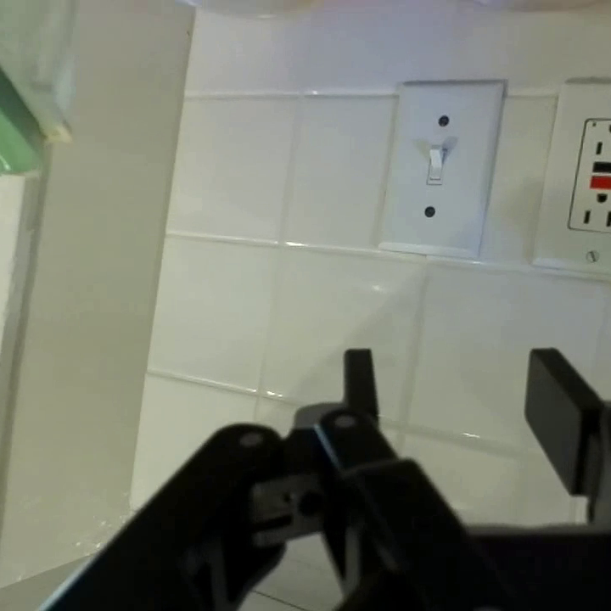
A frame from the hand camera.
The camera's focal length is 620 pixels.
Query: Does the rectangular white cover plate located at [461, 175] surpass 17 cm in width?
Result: No
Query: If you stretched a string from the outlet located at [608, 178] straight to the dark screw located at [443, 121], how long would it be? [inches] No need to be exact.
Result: Approximately 4 in.
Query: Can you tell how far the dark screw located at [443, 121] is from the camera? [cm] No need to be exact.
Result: 41 cm.
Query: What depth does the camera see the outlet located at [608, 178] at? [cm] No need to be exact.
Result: Close to 37 cm.
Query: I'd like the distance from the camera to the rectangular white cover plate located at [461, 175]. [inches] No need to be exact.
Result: Roughly 16 in.
